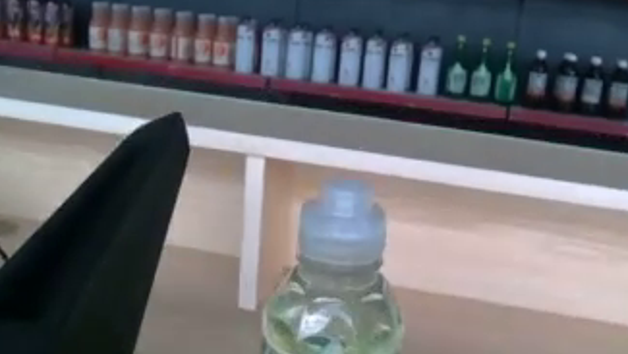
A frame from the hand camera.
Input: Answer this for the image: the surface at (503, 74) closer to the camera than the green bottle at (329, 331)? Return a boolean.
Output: false
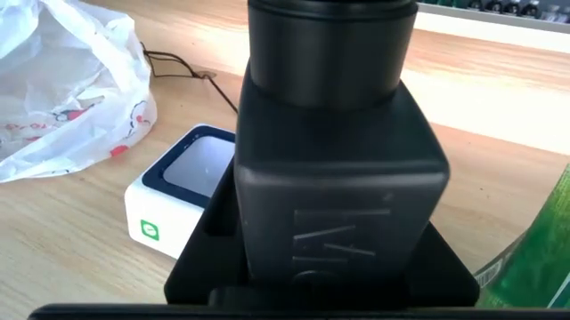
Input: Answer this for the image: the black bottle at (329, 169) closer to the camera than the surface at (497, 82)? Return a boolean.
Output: true
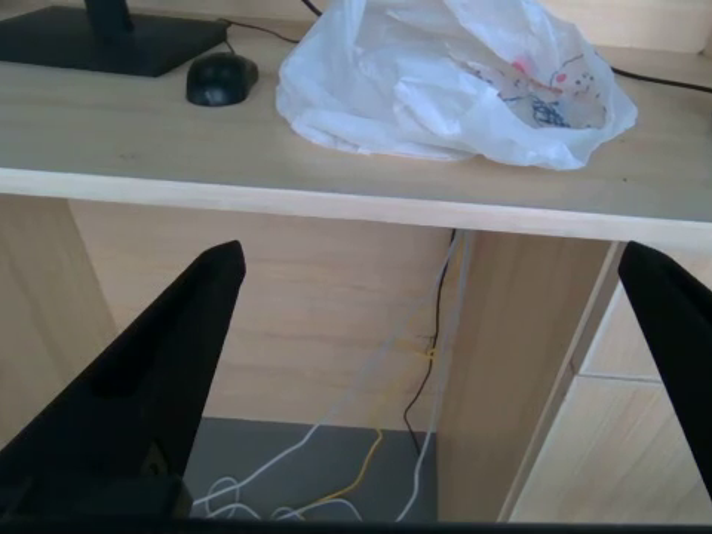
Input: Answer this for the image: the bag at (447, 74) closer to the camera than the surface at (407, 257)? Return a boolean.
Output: true
